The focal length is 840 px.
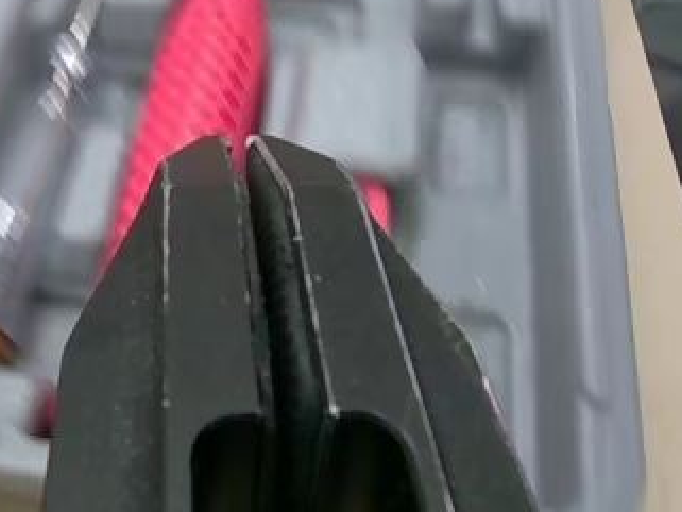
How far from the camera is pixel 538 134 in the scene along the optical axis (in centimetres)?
16.7

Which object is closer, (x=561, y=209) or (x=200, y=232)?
(x=200, y=232)

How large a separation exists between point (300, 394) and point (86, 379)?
0.052 feet

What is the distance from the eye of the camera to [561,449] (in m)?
0.133

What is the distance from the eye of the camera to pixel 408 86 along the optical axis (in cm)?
17.5

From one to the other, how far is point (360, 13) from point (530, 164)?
0.054 metres

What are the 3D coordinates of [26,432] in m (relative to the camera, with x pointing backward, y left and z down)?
(-0.128, 0.049, 0.028)

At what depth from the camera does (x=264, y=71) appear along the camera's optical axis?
7.00 inches

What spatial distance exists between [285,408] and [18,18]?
0.488 feet

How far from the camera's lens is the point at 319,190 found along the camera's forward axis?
0.076 meters

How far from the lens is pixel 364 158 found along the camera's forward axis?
16.4 centimetres

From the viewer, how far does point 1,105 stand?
0.553 ft

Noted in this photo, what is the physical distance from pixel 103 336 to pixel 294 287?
16 mm

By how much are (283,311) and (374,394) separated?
0.012 meters

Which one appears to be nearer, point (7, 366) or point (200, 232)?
point (200, 232)

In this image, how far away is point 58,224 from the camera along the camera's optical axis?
15.2cm

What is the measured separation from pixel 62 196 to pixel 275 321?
10.1 cm

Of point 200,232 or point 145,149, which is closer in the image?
point 200,232

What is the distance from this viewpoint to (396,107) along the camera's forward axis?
6.74 inches

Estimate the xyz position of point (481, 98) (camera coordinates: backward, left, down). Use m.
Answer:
(-0.177, -0.028, -0.033)

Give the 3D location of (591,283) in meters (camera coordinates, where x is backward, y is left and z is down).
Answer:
(-0.147, -0.041, 0.004)
